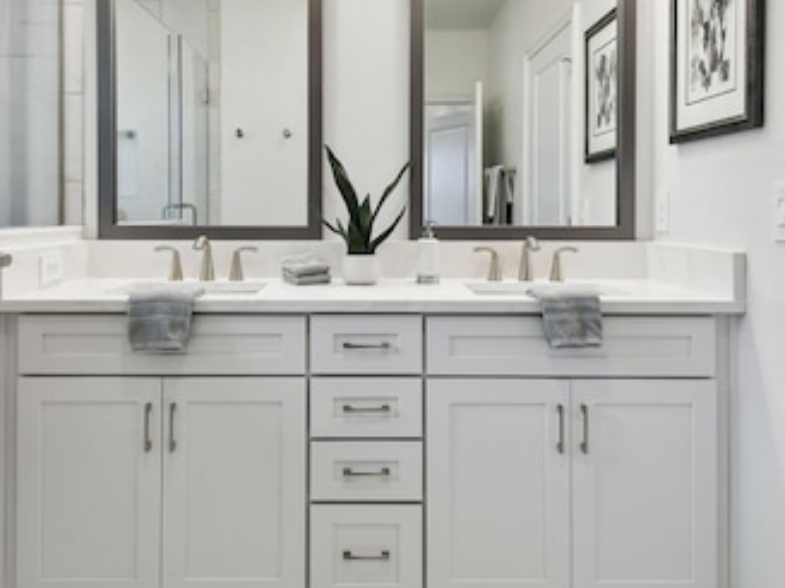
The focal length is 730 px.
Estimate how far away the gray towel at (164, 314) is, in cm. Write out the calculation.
Edge pixels: (126, 315), (193, 315)
Physical span ≈ 16.8 cm
Span in the image = 193 - 126 = 67 px
Distance from the camera = focal length · physical span / span in the image = 730 · 16.8 / 67 = 183.0 cm
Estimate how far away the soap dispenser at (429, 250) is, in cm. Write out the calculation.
Edge pixels: (428, 224), (427, 284)
Physical span ≈ 18.9 cm
Span in the image = √((428 - 427)² + (284 - 224)²) = 60 px
Distance from the camera = focal length · physical span / span in the image = 730 · 18.9 / 60 = 229.9 cm
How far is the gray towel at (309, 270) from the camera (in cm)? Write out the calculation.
Edge pixels: (281, 270), (330, 269)
Physical span ≈ 15.3 cm
Span in the image = √((330 - 281)² + (270 - 269)²) = 49 px
Distance from the camera = focal length · physical span / span in the image = 730 · 15.3 / 49 = 227.9 cm
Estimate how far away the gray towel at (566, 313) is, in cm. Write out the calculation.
Edge pixels: (530, 294), (599, 294)
Physical span ≈ 17.3 cm
Span in the image = 599 - 530 = 69 px
Distance from the camera = focal length · physical span / span in the image = 730 · 17.3 / 69 = 183.0 cm
